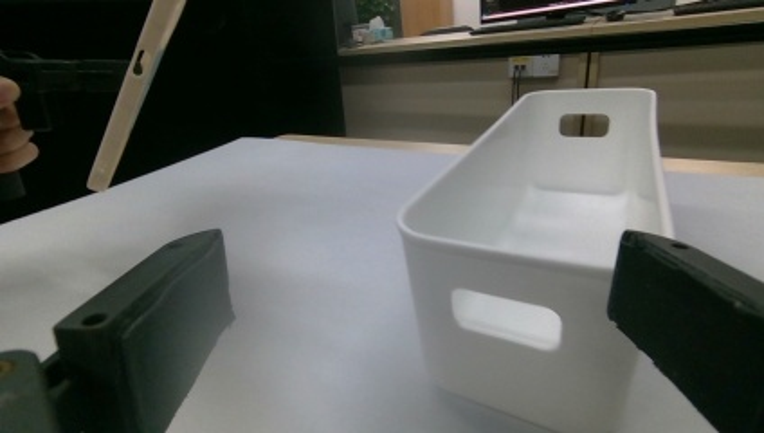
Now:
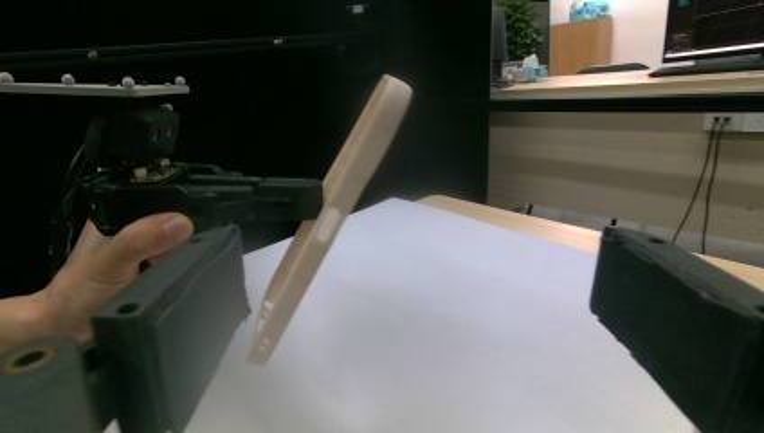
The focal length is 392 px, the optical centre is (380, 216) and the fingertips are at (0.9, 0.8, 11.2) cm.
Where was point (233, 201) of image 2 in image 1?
[57, 70]
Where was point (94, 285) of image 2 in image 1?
out of view
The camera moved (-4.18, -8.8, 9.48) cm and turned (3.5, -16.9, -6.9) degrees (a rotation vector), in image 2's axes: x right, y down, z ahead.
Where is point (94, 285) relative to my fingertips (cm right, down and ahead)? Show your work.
Match in image 1: out of view, so can't triangulate
Depth by eye ≈ 22.8 cm
Right of the camera ≈ -16.8 cm
Down from the camera ≈ 4.1 cm
From the fingertips = (right, down, depth) − fingertips = (-16.8, 4.1, 22.8) − (0.9, 0.8, 11.2) = (-17.7, 3.3, 11.6) cm
Is that point where the fingertips would close? no
